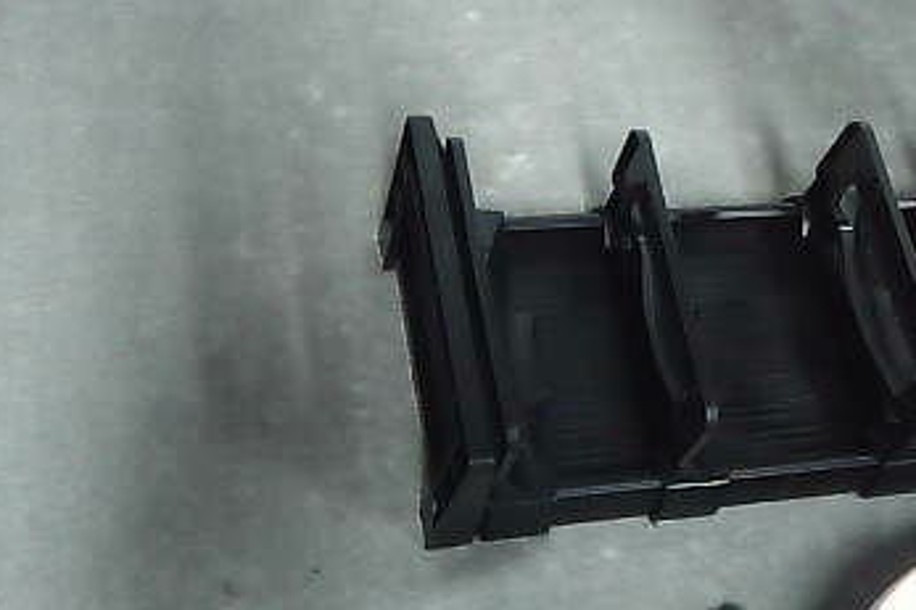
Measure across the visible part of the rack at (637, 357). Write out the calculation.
Physical size ≈ 12.5 cm
Opposite edges: (838, 138), (838, 492)
Apparent size = 492 − 138 = 354 px
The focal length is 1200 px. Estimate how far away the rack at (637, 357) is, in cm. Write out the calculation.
Depth = focal length × physical size ÷ apparent size = 1200 × 12.5 ÷ 354 = 42.4 cm
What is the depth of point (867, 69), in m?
0.527
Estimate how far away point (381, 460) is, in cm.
41.0
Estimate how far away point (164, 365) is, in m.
0.411
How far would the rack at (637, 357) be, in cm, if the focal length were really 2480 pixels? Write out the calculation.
Depth = focal length × physical size ÷ apparent size = 2480 × 12.5 ÷ 354 = 87.6 cm
